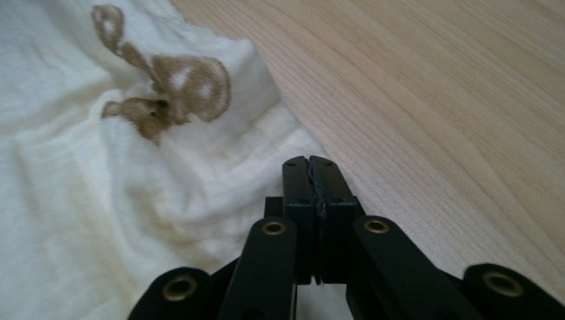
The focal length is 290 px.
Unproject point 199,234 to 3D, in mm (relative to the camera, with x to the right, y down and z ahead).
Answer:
(-26, 24, 92)

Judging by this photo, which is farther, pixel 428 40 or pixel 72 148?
pixel 428 40

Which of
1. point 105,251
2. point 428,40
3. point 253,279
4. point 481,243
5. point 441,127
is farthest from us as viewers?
point 428,40

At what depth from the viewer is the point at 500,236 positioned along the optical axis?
0.11 metres

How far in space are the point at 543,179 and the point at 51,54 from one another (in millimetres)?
226

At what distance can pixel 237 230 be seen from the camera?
0.306 ft

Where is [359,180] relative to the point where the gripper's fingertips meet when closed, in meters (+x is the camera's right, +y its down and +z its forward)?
(0.023, 0.002, 0.008)

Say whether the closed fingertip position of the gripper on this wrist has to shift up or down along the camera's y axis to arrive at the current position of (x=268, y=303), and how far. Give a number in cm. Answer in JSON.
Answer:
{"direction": "down", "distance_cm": 1.8}

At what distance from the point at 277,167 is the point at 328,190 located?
2.7 cm

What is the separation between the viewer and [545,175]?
0.401 feet

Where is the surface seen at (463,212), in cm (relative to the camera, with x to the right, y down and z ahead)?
(7.3, 2.1, 11.5)

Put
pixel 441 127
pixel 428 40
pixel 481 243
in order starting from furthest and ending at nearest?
pixel 428 40
pixel 441 127
pixel 481 243

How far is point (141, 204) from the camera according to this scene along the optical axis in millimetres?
93

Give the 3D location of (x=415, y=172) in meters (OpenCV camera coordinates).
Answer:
(0.056, 0.005, 0.122)

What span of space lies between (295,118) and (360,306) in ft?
0.24

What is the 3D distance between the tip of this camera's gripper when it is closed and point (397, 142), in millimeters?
47

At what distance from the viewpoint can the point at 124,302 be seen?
8.3 cm

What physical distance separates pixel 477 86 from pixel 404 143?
0.05 m

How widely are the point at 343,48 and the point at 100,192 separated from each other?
0.12 metres

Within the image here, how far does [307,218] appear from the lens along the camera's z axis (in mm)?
74

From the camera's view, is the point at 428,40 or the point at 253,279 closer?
the point at 253,279

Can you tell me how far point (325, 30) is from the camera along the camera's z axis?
0.15 meters

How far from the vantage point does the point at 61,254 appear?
10.6cm

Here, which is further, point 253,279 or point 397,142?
point 397,142

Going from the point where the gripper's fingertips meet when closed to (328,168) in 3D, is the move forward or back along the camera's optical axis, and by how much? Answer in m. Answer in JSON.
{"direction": "back", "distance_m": 0.023}

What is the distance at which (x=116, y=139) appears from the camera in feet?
0.32

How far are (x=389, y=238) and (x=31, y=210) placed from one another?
0.423 ft
